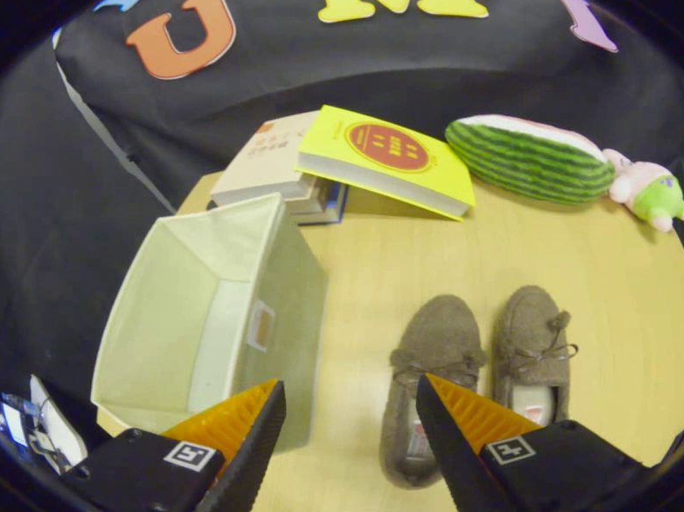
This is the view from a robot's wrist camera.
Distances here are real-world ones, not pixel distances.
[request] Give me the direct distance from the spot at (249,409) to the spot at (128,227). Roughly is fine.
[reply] Approximately 92 cm.
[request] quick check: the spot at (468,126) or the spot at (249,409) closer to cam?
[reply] The spot at (249,409).
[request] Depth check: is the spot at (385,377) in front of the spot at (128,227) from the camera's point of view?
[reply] Yes.
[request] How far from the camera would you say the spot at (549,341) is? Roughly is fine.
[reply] Approximately 20 cm.
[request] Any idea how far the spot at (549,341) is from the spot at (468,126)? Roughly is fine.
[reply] Approximately 37 cm.
